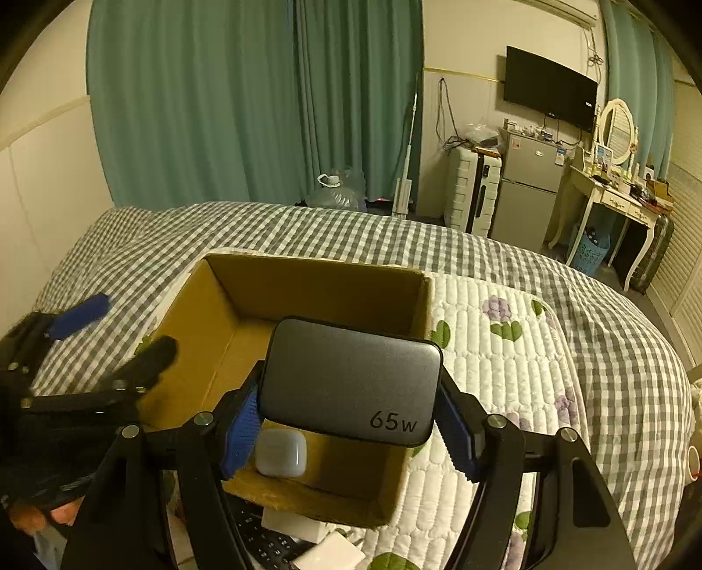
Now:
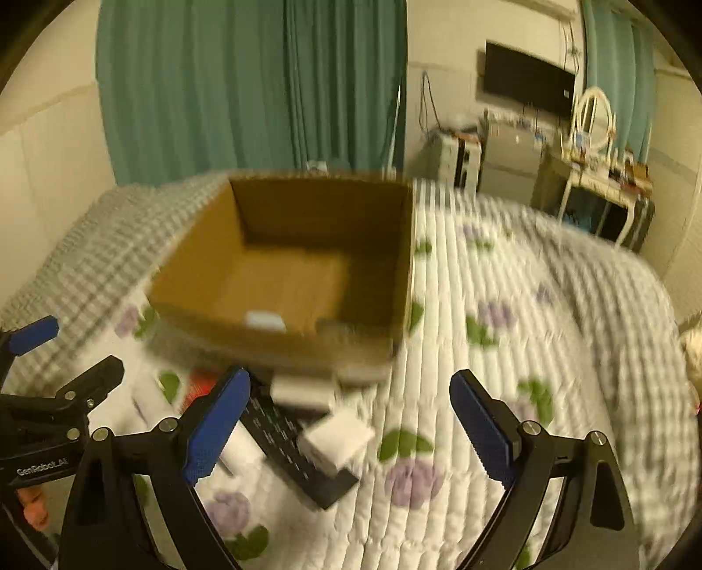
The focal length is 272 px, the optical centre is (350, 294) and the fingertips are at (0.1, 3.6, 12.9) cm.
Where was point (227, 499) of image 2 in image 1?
out of view
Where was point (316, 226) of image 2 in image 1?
[313, 311]
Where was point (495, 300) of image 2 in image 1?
[514, 408]
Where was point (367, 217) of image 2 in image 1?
[374, 307]
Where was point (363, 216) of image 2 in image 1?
[369, 306]
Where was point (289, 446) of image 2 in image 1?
[282, 562]
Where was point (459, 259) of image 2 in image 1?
[480, 348]
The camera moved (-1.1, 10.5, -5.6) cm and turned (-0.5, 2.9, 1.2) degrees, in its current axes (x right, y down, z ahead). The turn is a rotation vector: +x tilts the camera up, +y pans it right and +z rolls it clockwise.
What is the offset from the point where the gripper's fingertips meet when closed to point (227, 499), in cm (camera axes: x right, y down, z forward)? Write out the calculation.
Same point in image 1: out of view, so can't triangulate
Depth: about 16.5 cm
Right of the camera: about -10.6 cm
Down from the camera: about 17.6 cm
Offset = (right, down, depth) - fingertips = (-10.6, 17.6, 16.5) - (0.1, 3.6, 12.9) = (-10.7, 14.0, 3.6) cm
Would the fingertips close on that exact spot? no
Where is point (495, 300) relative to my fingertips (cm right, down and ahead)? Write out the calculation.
Same point in image 1: (514, 408)
Lens distortion: too large to triangulate
Depth: about 28.1 cm
Right of the camera: about 16.6 cm
Down from the camera: about 0.6 cm
Offset = (right, down, depth) - fingertips = (16.6, 0.6, 28.1) - (0.1, 3.6, 12.9) = (16.5, -3.0, 15.2) cm
Would the fingertips close on that exact spot? no
